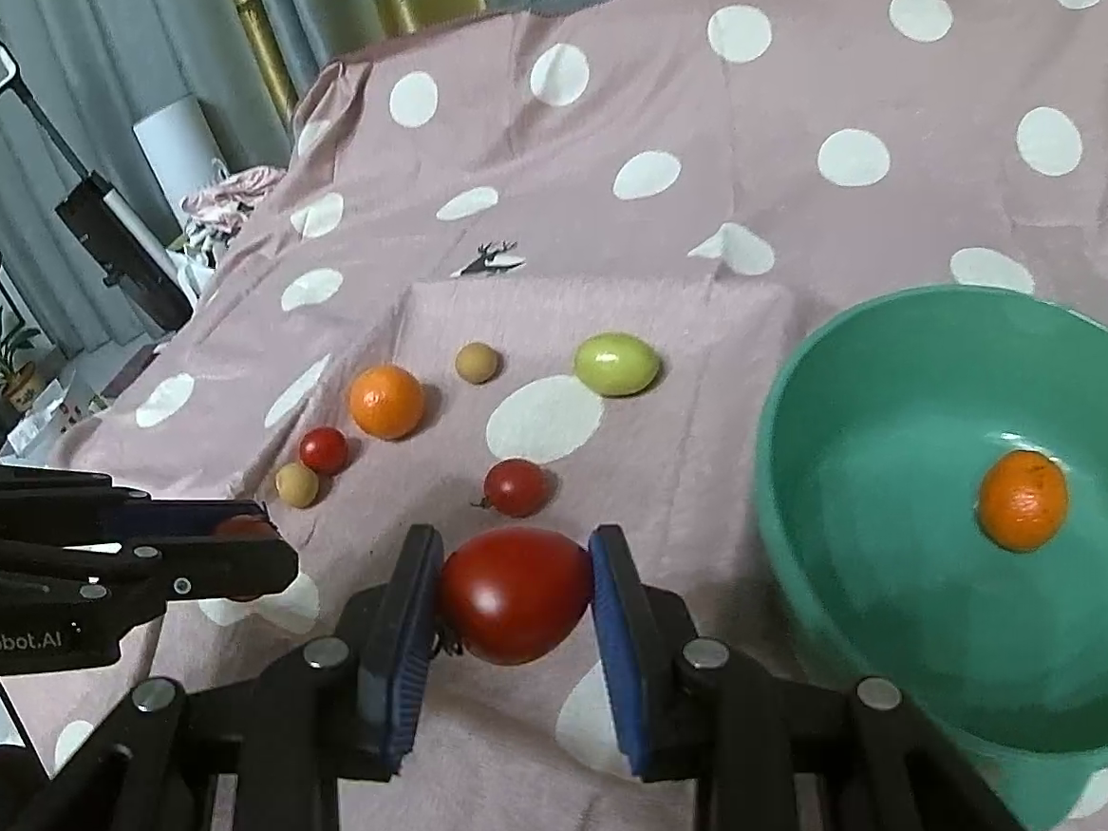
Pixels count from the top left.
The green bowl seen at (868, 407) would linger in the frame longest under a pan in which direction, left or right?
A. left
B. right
B
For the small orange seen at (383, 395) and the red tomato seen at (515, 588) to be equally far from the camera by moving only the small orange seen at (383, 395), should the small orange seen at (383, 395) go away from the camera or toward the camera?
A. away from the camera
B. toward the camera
B
